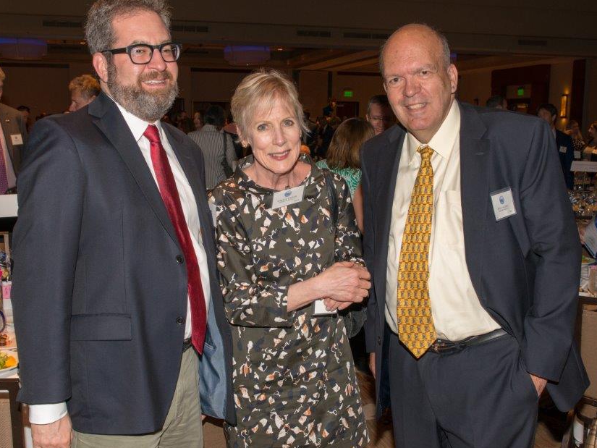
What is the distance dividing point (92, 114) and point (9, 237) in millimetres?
3065

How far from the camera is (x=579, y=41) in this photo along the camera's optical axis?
48.4ft

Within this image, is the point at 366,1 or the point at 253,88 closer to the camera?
the point at 253,88

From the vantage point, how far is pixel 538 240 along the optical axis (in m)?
1.80

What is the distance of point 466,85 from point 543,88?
4.05 m

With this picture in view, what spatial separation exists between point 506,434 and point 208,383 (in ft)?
3.16

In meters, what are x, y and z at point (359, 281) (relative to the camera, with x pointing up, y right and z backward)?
(-0.19, 0.20, -1.98)

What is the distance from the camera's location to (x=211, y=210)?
205 centimetres

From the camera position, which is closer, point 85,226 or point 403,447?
point 85,226

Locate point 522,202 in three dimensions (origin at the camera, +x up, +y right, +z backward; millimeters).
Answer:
(66, 683, -1831)

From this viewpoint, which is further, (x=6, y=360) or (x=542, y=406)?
(x=542, y=406)

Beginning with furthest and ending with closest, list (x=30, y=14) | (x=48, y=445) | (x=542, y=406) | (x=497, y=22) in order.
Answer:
(x=497, y=22)
(x=30, y=14)
(x=542, y=406)
(x=48, y=445)

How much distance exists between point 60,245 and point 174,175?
0.46 metres

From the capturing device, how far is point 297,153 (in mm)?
2050

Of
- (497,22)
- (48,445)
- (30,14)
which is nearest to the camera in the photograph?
(48,445)

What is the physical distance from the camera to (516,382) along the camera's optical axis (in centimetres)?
186

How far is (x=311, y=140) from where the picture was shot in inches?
550

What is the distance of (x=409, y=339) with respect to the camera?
1.96 meters

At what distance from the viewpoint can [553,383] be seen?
1.89 m

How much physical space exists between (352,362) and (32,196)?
1.26m

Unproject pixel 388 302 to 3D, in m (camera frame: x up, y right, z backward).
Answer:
(-0.28, 0.32, -2.13)

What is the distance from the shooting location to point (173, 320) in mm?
1648

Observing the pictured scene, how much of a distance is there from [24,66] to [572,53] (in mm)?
17724
